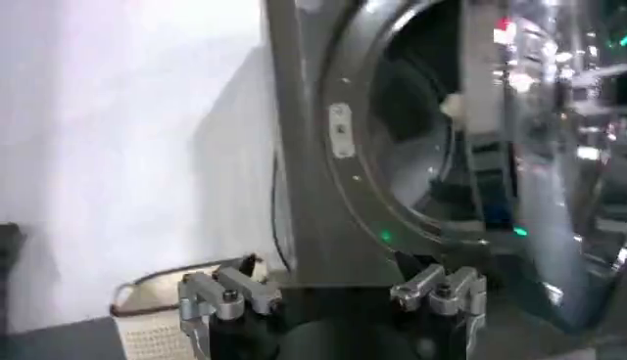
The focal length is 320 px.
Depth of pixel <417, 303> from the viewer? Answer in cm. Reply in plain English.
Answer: Pixel <417, 303> appears at a camera distance of 13.6 cm.
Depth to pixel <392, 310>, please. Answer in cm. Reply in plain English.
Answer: The z-distance from the camera to pixel <392, 310> is 13.6 cm.
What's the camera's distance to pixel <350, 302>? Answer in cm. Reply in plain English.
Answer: From the viewpoint of this photo, pixel <350, 302> is 14.3 cm away.
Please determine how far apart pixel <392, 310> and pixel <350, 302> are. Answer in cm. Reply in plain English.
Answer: The actual distance between pixel <392, 310> and pixel <350, 302> is close to 1.8 cm.
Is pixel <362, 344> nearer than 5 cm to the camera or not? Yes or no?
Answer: no
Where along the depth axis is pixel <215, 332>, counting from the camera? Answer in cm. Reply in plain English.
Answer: The picture puts pixel <215, 332> at a depth of 12.4 cm.
